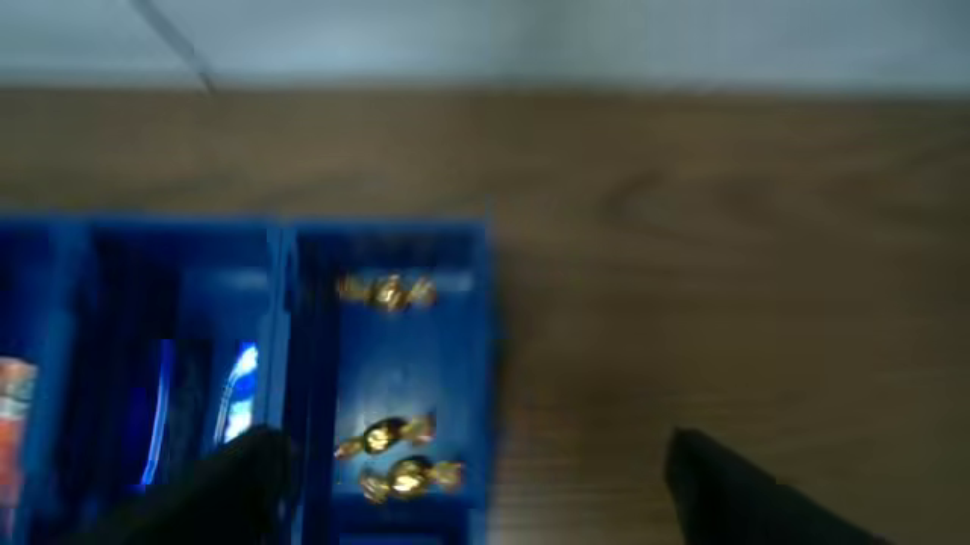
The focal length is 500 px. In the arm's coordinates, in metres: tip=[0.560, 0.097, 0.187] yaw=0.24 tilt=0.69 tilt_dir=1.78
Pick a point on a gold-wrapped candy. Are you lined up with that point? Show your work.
Gold-wrapped candy: pixel (396, 430)
Going straight down, the gripper lands at: (476, 399)
Offset right in the image ≈ -0.046 m
Offset up in the image ≈ -0.023 m
Image right, in the arm's axes = (cos(yaw), sin(yaw)) = (cos(0.24), sin(0.24)) = (0.971, 0.238)
Image up, in the arm's axes = (-sin(yaw), cos(yaw)) = (-0.238, 0.971)
Move = offset right × image right + offset up × image up = -0.046 × (0.971, 0.238) + (-0.023) × (-0.238, 0.971) = (-0.039, -0.033) m
New position = tip + move = (0.560, 0.097) + (-0.039, -0.033) = (0.521, 0.064) m
Length of the move = √((-0.039)² + (-0.033)²) = 0.051 m
Lined up (within 0.02 m)? 0.051 ≥ 0.02, so no
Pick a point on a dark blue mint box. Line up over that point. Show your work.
Dark blue mint box: pixel (179, 324)
Going straight down, the gripper lands at: (476, 399)
Offset right in the image ≈ -0.180 m
Offset up in the image ≈ 0.035 m
Image right, in the arm's axes = (cos(yaw), sin(yaw)) = (cos(0.24), sin(0.24)) = (0.971, 0.238)
Image up, in the arm's axes = (-sin(yaw), cos(yaw)) = (-0.238, 0.971)
Move = offset right × image right + offset up × image up = -0.180 × (0.971, 0.238) + 0.035 × (-0.238, 0.971) = (-0.183, -0.009) m
New position = tip + move = (0.560, 0.097) + (-0.183, -0.009) = (0.377, 0.088) m
Length of the move = √((-0.183)² + (-0.009)²) = 0.183 m
Lined up already (within 0.02 m)? 0.183 ≥ 0.02, so no
